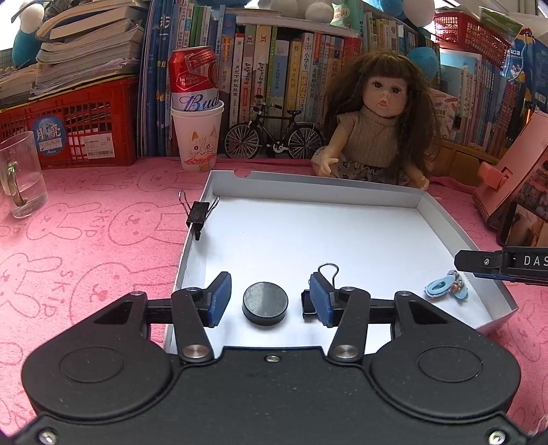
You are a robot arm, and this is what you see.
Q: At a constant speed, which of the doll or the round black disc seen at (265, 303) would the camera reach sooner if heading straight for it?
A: the round black disc
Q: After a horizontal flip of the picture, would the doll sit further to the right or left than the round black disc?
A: left
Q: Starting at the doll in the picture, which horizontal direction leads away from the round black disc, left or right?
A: right
